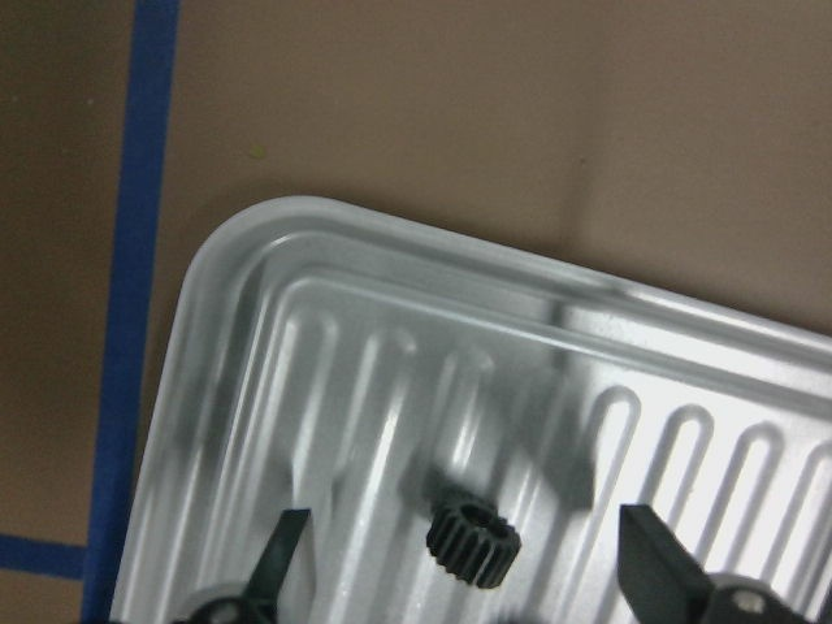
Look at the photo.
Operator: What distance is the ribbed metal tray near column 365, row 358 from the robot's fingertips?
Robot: about 0.053 meters
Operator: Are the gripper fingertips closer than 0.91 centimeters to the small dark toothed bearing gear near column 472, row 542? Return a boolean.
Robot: false
